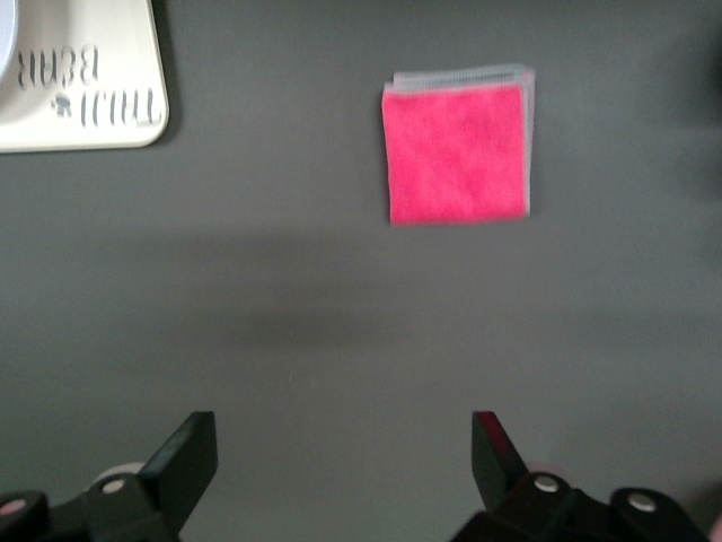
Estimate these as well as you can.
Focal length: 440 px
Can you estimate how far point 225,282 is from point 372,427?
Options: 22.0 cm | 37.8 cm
22.0 cm
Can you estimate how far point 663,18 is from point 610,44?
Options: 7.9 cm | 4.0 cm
4.0 cm
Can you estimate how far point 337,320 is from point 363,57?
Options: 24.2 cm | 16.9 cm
24.2 cm
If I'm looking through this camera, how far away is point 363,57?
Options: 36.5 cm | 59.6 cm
36.5 cm
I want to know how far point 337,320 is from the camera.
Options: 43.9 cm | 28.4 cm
43.9 cm
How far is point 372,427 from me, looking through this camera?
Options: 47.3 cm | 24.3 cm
47.3 cm
